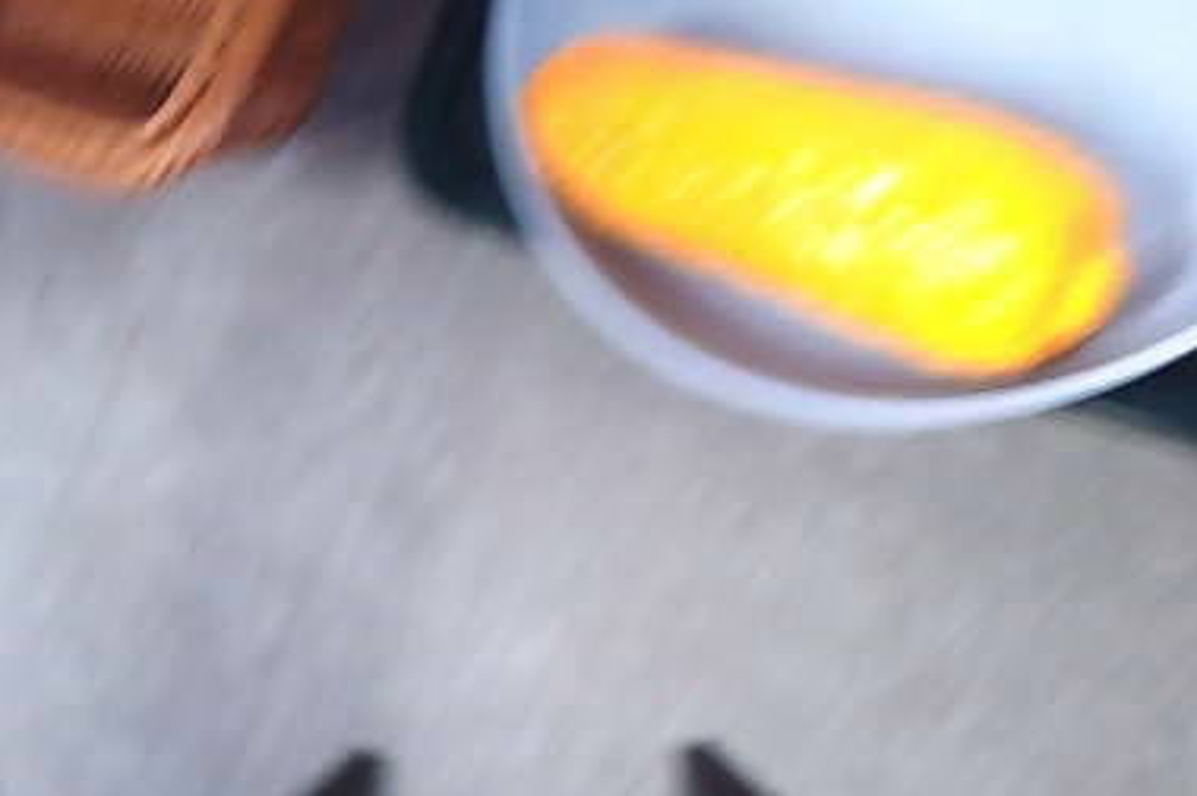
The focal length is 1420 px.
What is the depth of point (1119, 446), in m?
0.28
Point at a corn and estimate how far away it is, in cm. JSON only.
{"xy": [832, 210], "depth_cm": 26.8}
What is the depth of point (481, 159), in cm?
36.2
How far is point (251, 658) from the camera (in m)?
0.37
